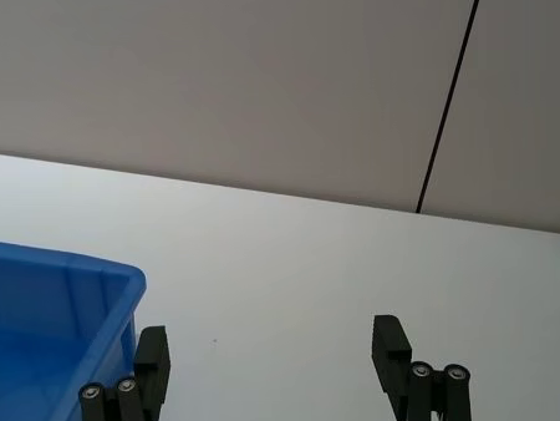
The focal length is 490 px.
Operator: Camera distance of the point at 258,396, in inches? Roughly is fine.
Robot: 13 inches
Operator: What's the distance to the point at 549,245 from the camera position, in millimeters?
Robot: 493 millimeters
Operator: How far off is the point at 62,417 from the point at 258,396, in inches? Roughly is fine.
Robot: 5 inches
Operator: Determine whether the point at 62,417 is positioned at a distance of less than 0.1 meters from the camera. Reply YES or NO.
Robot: NO
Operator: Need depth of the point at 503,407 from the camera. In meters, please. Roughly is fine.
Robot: 0.33 meters
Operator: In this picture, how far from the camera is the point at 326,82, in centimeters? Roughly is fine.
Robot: 47 centimeters
